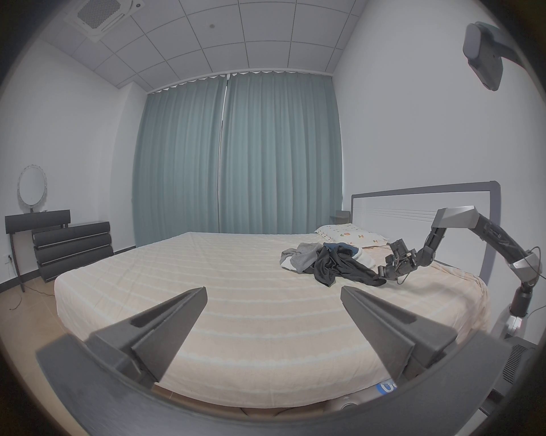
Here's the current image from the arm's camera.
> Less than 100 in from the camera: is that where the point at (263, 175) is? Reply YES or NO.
YES
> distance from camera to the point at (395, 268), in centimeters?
About 41.5 cm.
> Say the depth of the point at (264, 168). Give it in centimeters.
188.1 cm.
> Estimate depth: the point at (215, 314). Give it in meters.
0.376 m or so.
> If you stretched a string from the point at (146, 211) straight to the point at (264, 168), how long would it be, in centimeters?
approx 198.2 cm
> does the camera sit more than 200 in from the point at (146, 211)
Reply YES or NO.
NO
